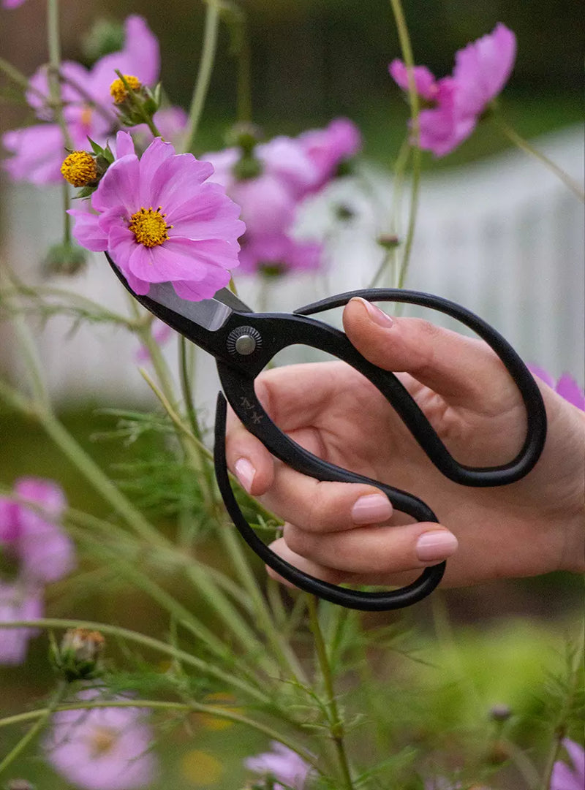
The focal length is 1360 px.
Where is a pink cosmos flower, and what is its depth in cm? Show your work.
Pixel: (162, 221)
Edges: (105, 175), (228, 274)
Size in pixels = sqrt((228 - 105)^2 + (274 - 175)^2) = 158 px
True size ≈ 5.4 cm
Distance from the camera = focal length * true size / size in pixels = 1360 * 5.4 / 158 = 46.5 cm
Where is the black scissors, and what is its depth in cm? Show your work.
Pixel: (283, 329)
Edges: (106, 253), (514, 481)
Size in pixels = sqrt((514 - 106)^2 + (481 - 253)^2) = 467 px
True size ≈ 18.3 cm
Distance from the camera = focal length * true size / size in pixels = 1360 * 18.3 / 467 = 53.3 cm
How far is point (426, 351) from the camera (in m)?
0.52
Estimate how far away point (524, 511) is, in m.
0.60
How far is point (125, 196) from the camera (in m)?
0.46
